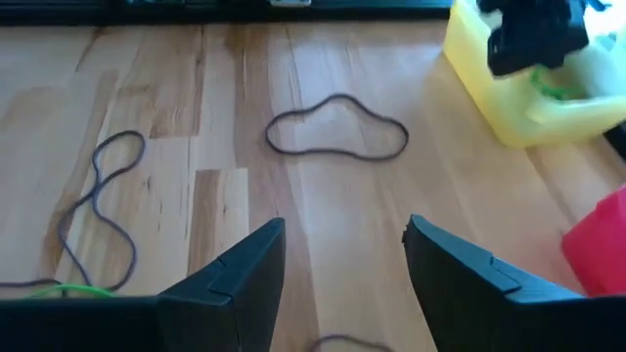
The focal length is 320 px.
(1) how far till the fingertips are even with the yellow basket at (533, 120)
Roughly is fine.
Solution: The axial distance from the jaws to the yellow basket is 0.17m.
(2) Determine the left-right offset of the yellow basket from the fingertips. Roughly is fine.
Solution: I need to move sideways to line up with the yellow basket, and the move is 0.17m right.
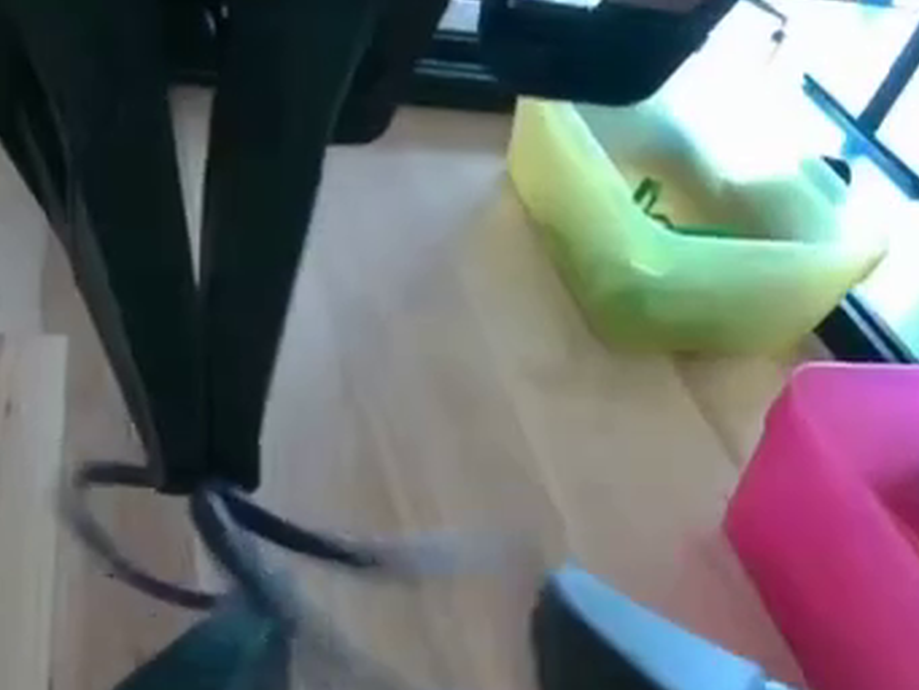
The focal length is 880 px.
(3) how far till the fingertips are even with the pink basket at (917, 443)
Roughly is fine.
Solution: The axial distance from the jaws to the pink basket at (917, 443) is 0.23m.
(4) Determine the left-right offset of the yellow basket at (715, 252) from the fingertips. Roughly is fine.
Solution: I need to move sideways to line up with the yellow basket at (715, 252), and the move is 0.14m right.
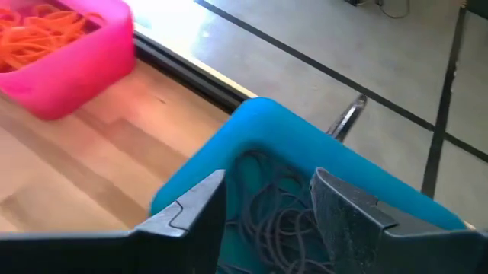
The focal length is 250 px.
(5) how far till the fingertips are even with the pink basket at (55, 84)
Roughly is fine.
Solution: The axial distance from the jaws to the pink basket is 0.11m.
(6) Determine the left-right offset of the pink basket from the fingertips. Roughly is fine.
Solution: I need to move sideways to line up with the pink basket, and the move is 0.17m left.
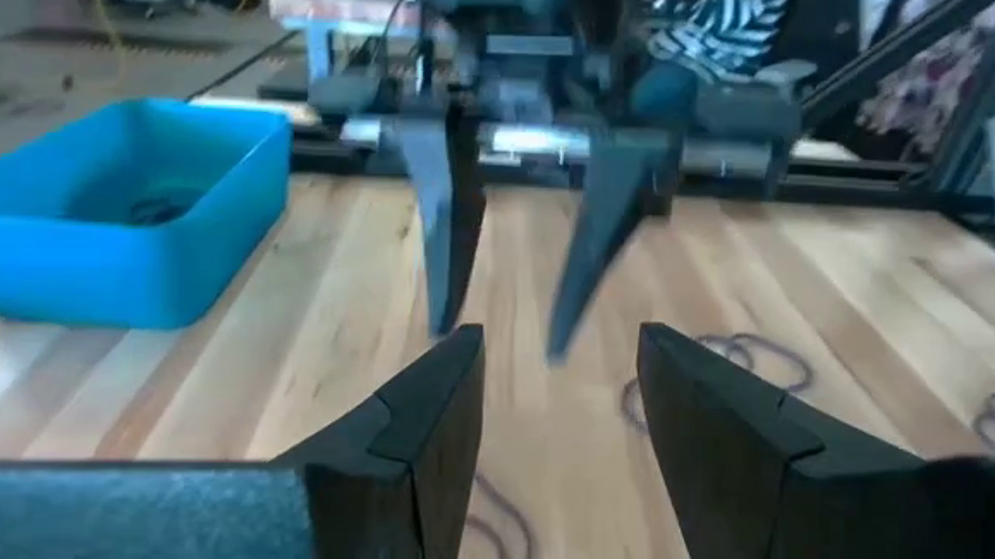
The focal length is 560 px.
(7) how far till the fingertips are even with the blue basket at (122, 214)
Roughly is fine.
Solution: The axial distance from the jaws to the blue basket is 0.28m.
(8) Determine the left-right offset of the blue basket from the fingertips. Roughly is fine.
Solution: I need to move sideways to line up with the blue basket, and the move is 0.29m left.
